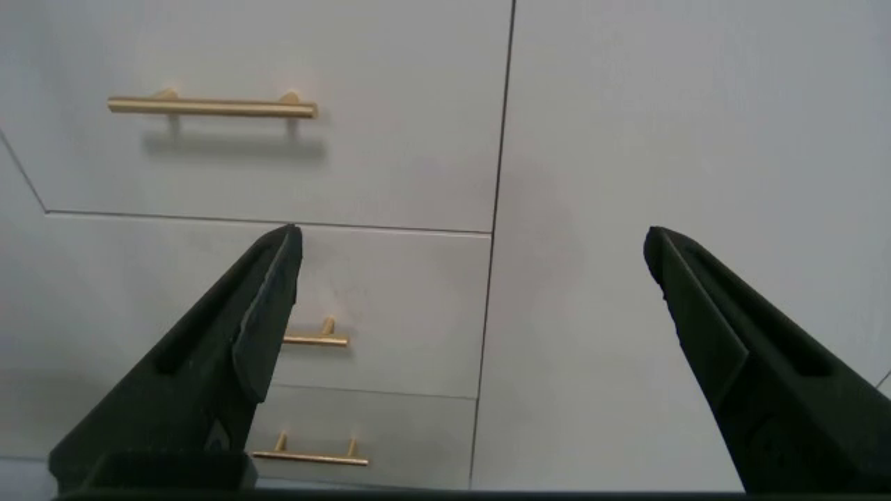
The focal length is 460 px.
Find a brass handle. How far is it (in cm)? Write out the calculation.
Location: (162, 103)
Endpoints: (107, 101), (316, 105)
Apparent size = √((316 − 107)² + (105 − 101)²) = 209 px
True size ≈ 13.7 cm
Depth = focal length × true size ÷ apparent size = 460 × 13.7 ÷ 209 = 30.2 cm
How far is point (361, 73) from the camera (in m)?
0.292
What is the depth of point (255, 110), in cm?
29.3
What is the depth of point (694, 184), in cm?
32.7
